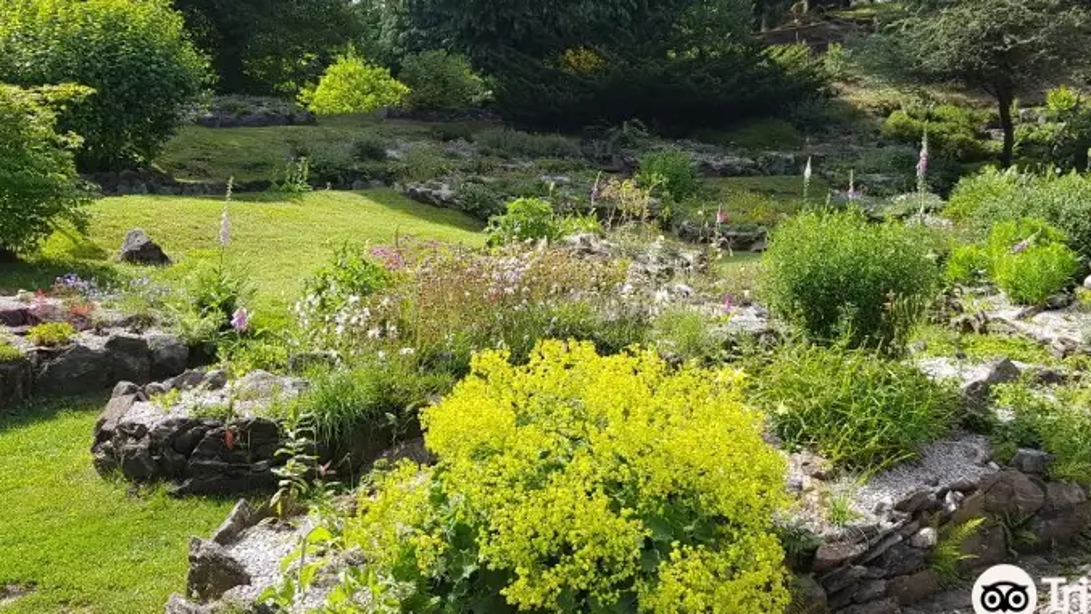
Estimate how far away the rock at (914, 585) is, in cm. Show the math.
Edges: (888, 594), (939, 580)
Actual span ≈ 20.8 cm
Span in pixels = √((939 − 888)² + (594 − 580)²) = 53 px
Focal length ≈ 900 px
Distance = focal length × actual span ÷ span in pixels = 900 × 20.8 ÷ 53 = 353.2 cm
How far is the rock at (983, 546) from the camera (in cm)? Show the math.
Edges: (959, 563), (1006, 543)
Actual span ≈ 22.0 cm
Span in pixels = √((1006 − 959)² + (563 − 543)²) = 51 px
Distance = focal length × actual span ÷ span in pixels = 900 × 22.0 ÷ 51 = 388.2 cm
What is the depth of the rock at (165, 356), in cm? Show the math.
Edges: (165, 333), (165, 378)
Actual span ≈ 29.4 cm
Span in pixels = 378 − 333 = 45 px
Distance = focal length × actual span ÷ span in pixels = 900 × 29.4 ÷ 45 = 588.0 cm
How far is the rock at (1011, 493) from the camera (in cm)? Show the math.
Edges: (984, 494), (1044, 494)
Actual span ≈ 26.8 cm
Span in pixels = 1044 − 984 = 60 px
Distance = focal length × actual span ÷ span in pixels = 900 × 26.8 ÷ 60 = 402.0 cm
